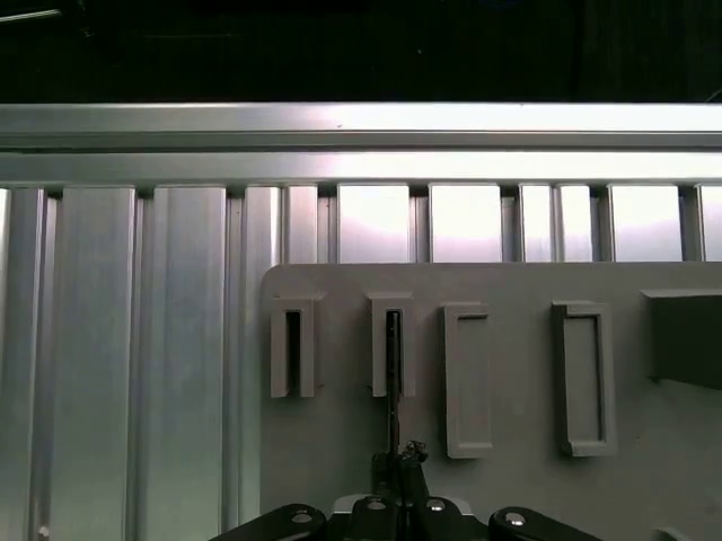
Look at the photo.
> For the log: distance between the fixture plate at pixel 508,282 and the spot at 284,204? No need to be exact.
10 cm
> Straight-line distance, the spot at 715,281 to the spot at 434,24? No need to be exact.
101 cm
> Which is farther from the spot the photo was taken from, the spot at 434,24 or the fixture plate at pixel 508,282?
The spot at 434,24
> What distance separates the spot at 384,379 from the camera? No need to be exact.
16 cm
> How far off is the spot at 657,525 from whoever took this picture? No need to be exact.
18 cm
